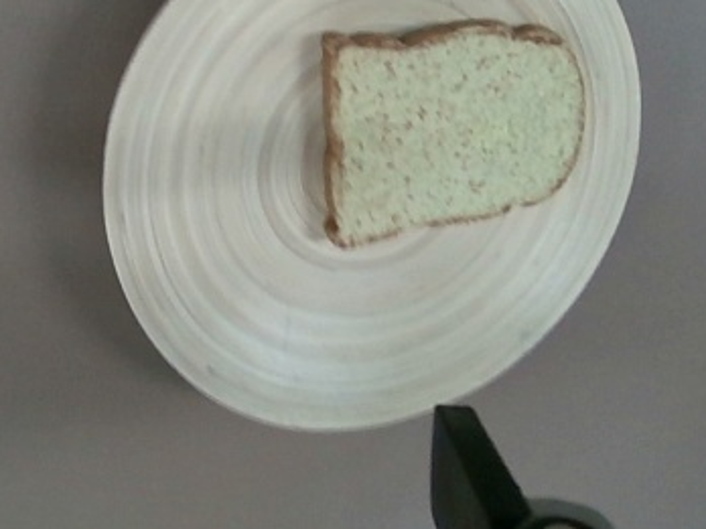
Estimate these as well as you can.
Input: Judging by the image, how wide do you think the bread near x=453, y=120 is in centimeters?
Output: Roughly 14.4 cm.
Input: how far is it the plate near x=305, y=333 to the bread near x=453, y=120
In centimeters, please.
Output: Roughly 14.7 cm.
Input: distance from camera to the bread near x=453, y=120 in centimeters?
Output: Roughly 42.2 cm.
